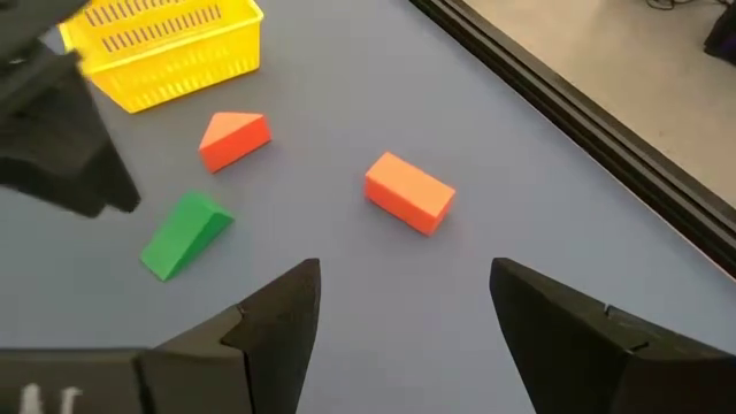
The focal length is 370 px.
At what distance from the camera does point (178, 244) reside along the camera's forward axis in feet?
0.835

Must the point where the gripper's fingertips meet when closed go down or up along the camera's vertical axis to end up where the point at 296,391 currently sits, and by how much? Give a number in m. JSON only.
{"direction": "down", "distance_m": 0.022}

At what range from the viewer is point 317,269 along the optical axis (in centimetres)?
9.8

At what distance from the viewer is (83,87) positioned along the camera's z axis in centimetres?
16.9

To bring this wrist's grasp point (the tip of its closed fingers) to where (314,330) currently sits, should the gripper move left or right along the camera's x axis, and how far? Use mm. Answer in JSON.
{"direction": "left", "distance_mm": 25}

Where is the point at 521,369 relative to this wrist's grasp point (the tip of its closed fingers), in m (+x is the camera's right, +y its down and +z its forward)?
(0.026, 0.020, -0.020)

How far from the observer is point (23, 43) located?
115 millimetres

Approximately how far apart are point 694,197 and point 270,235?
1.048 feet

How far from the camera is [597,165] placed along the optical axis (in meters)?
0.316

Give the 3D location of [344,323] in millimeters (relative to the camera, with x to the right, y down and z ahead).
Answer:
(-16, 74, 242)

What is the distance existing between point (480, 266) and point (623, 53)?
2036mm

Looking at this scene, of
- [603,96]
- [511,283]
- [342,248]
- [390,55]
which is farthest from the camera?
[603,96]

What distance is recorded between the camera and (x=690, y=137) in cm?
149.5

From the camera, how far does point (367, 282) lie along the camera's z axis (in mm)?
257

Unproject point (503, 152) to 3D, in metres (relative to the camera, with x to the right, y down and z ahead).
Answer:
(0.116, -0.049, 0.320)

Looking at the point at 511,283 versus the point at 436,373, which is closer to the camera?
the point at 511,283

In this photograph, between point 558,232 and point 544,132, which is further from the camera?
point 544,132

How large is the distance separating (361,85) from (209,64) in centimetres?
13.7

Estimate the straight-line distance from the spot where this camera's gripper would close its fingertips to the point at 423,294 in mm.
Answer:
152

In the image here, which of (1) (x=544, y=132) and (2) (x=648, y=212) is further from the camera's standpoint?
(1) (x=544, y=132)

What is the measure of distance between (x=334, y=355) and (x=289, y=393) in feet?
0.533

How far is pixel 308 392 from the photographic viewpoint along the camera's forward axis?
0.221 meters

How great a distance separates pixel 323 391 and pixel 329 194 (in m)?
0.140

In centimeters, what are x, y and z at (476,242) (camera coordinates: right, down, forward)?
(8.0, 2.4, 27.5)

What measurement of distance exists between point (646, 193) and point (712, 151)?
1.636m

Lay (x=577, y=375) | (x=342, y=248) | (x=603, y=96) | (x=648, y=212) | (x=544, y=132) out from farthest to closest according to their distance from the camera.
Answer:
(x=603, y=96) > (x=544, y=132) > (x=648, y=212) > (x=342, y=248) > (x=577, y=375)

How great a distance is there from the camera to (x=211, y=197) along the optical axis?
0.944ft
